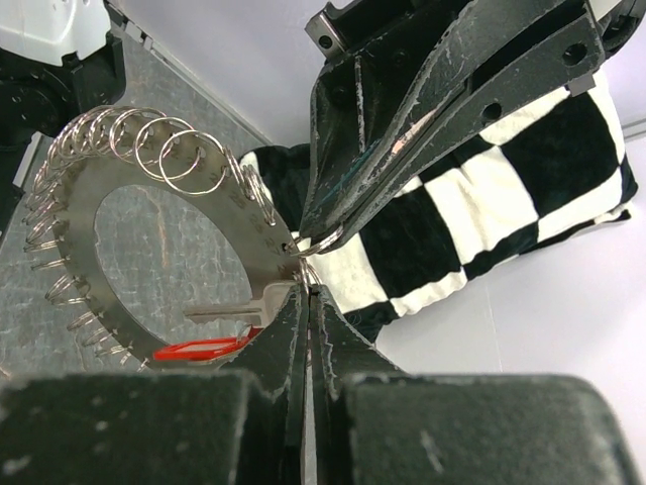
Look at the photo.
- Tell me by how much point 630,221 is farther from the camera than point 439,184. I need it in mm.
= 103
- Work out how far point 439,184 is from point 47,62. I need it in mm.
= 523
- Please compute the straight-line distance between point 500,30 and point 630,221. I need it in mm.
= 787
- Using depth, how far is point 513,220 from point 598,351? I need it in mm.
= 267
